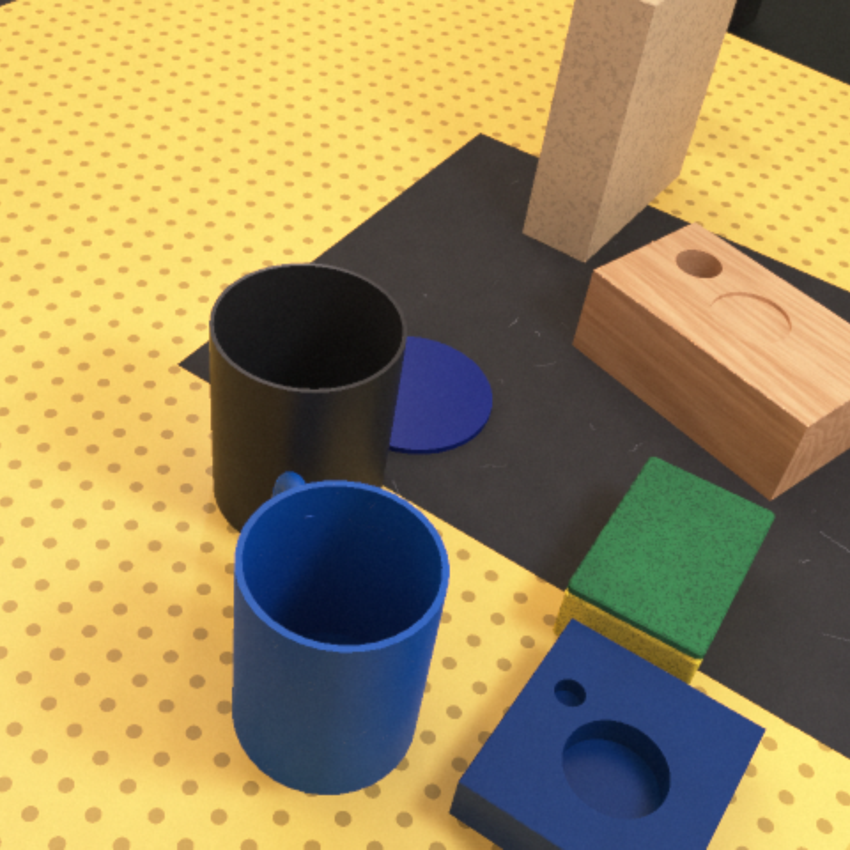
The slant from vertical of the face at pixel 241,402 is 0 deg.
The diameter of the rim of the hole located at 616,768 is 5 cm.
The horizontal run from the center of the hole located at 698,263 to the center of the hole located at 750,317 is 5 cm.
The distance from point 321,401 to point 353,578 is 8 cm.
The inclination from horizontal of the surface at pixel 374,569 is 90 deg.
